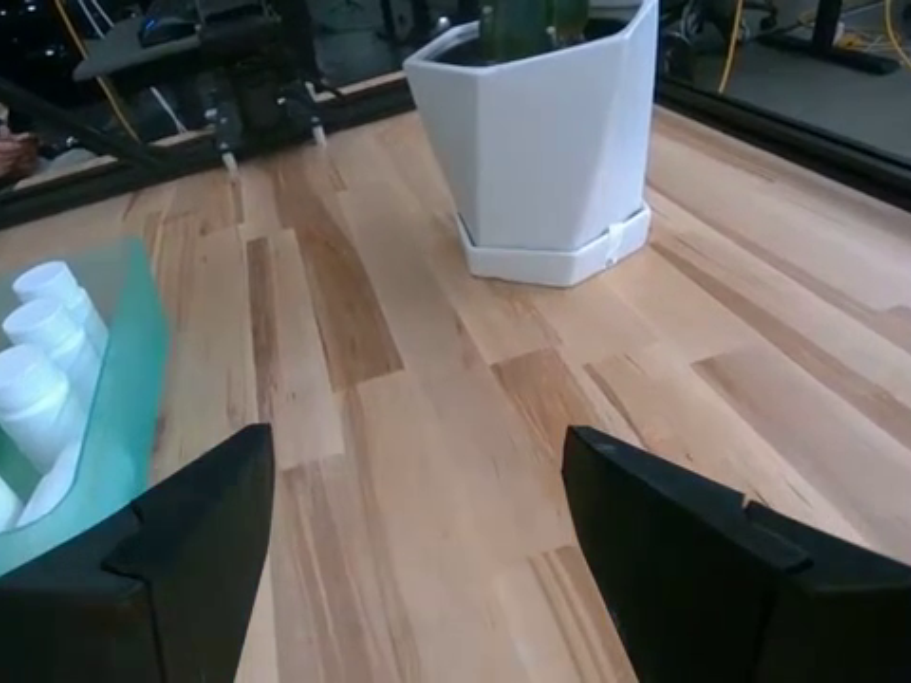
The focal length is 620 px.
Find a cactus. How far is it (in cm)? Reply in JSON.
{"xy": [513, 38], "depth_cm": 33.7}
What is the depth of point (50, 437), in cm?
32.5
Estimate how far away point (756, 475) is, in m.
0.254
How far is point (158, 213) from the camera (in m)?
0.640
